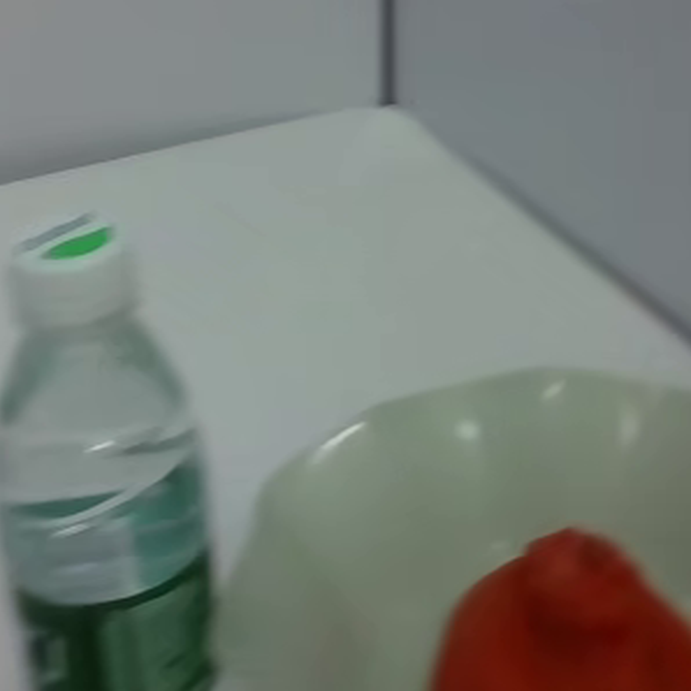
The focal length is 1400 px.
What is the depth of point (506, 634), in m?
0.40
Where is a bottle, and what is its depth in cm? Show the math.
Position in the image: (98, 464)
Edges: (1, 521), (203, 492)
Size in pixels = √((203 - 1)² + (521 - 492)²) = 204 px
Real size ≈ 5.4 cm
Distance = focal length · real size / size in pixels = 1400 · 5.4 / 204 = 37.1 cm
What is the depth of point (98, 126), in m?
0.80
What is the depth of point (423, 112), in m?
0.81
